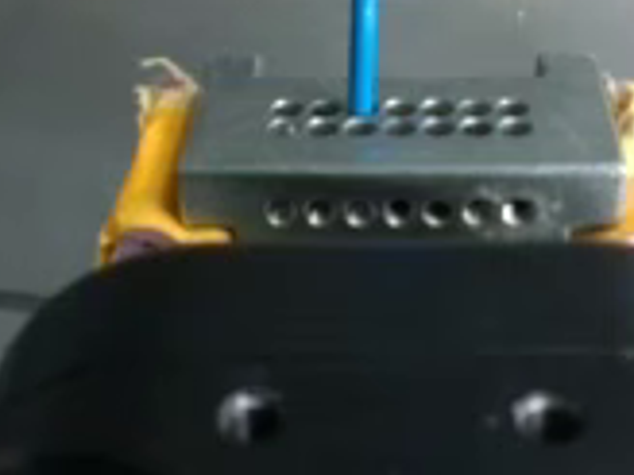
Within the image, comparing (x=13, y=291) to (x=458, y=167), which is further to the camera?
(x=13, y=291)

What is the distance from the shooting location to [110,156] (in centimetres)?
22.9

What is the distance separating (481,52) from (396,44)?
0.61 inches

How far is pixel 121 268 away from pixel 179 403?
0.65 inches

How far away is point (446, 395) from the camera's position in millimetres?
75

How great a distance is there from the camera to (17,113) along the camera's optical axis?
0.234m

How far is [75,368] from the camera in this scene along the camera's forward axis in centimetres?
8.0

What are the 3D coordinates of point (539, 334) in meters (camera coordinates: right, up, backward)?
(0.015, -0.007, -0.080)

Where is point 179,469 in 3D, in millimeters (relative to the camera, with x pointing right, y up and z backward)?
(-8, -14, -71)

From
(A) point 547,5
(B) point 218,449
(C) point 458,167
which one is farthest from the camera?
(A) point 547,5

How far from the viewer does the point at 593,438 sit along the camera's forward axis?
7.1 centimetres

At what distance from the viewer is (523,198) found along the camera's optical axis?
4.49 inches

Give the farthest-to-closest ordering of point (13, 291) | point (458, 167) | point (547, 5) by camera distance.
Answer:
1. point (13, 291)
2. point (547, 5)
3. point (458, 167)

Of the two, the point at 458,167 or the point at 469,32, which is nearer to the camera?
the point at 458,167

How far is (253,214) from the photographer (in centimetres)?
11.6

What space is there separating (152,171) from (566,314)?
0.055 m

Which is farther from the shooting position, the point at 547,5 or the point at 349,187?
the point at 547,5

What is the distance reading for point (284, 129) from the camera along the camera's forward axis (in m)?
0.120

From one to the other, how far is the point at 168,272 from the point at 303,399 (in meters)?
0.018

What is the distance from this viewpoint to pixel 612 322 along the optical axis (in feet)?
0.265

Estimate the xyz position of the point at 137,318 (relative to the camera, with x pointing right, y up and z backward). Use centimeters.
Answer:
(-1.3, -0.6, -8.3)

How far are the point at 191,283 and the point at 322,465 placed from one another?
2.1 centimetres

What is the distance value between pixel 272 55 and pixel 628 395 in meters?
0.149
